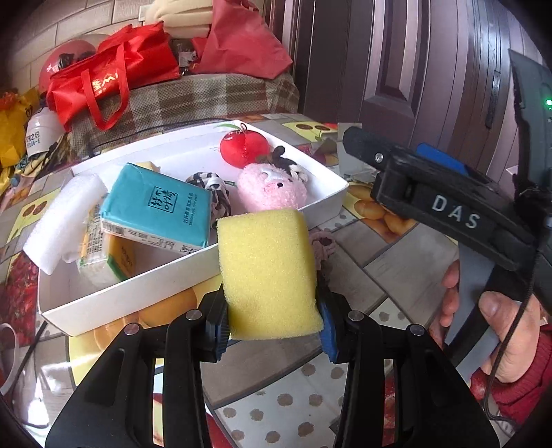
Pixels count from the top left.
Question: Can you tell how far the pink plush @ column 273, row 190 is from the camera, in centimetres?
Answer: ~18.5 centimetres

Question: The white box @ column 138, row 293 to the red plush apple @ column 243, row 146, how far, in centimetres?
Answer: ~20.7 centimetres

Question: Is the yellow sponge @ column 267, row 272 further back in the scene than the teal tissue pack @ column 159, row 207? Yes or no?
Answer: no

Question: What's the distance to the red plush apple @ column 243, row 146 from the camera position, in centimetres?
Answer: ~25.4 centimetres

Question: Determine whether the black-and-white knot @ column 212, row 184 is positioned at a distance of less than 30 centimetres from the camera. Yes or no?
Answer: yes

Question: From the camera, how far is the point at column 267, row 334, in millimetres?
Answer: ~84 millimetres

